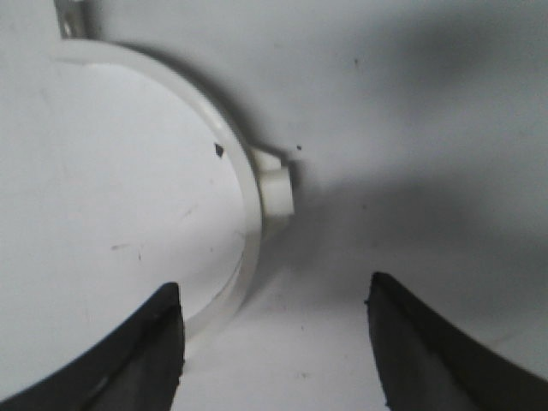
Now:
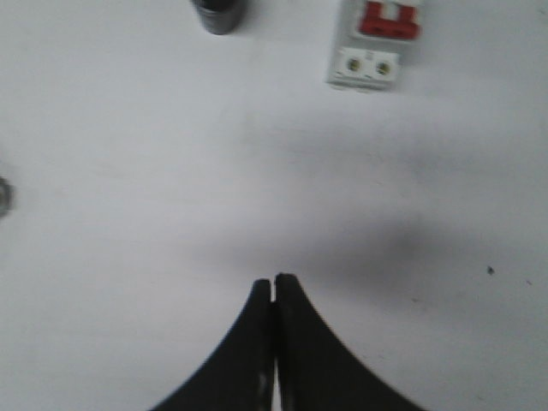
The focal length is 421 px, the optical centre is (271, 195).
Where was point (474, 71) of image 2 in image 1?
out of view
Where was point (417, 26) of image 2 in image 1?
out of view
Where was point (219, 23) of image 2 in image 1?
out of view
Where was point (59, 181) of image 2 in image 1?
out of view
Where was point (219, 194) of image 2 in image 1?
out of view
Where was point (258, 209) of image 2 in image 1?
out of view
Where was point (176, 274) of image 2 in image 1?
out of view
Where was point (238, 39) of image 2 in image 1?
out of view
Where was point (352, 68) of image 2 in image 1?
out of view
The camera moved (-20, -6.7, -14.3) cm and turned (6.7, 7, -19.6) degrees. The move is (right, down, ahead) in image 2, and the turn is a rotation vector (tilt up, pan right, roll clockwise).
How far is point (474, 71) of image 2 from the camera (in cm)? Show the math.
Same point in image 1: out of view, so can't triangulate
Depth by eye ≈ 29.6 cm
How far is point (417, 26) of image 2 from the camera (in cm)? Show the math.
Same point in image 1: out of view, so can't triangulate
Depth by eye ≈ 22.4 cm
